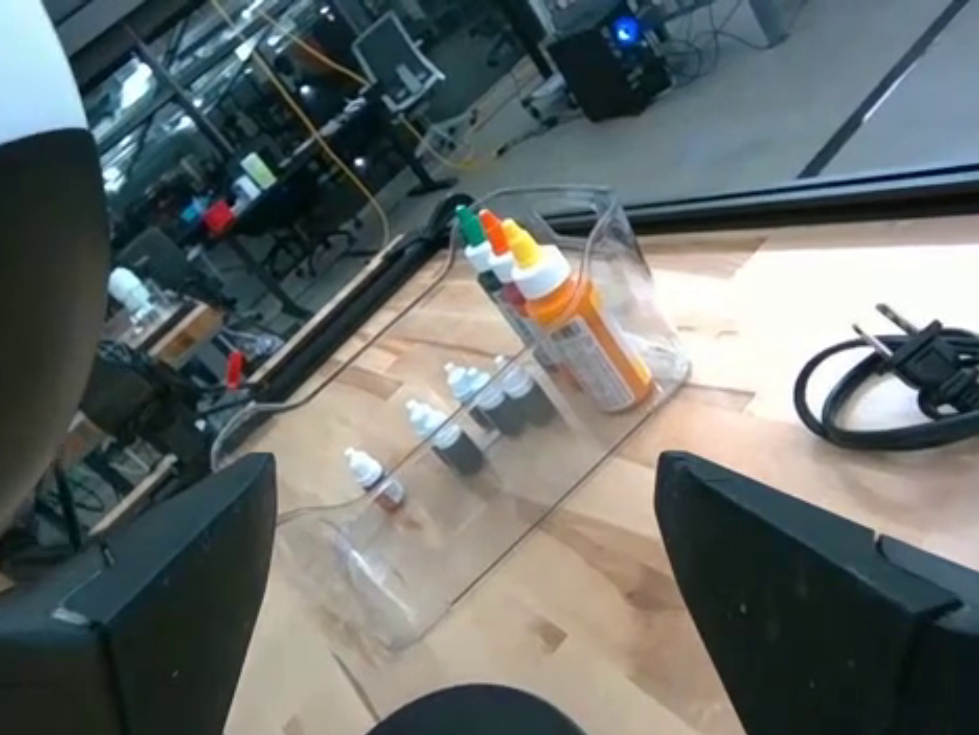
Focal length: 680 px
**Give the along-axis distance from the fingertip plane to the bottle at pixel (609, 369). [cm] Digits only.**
23.9

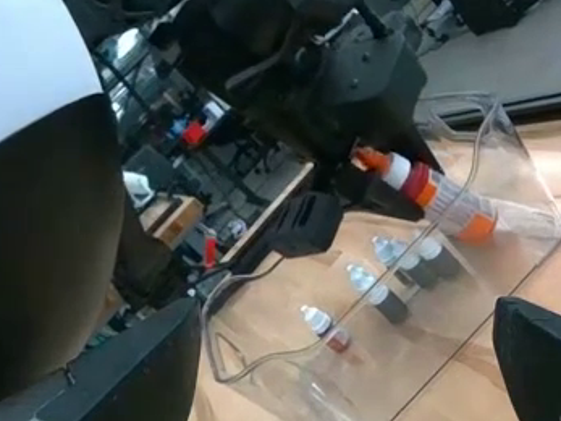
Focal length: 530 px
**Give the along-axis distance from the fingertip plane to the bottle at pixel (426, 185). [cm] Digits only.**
26.8

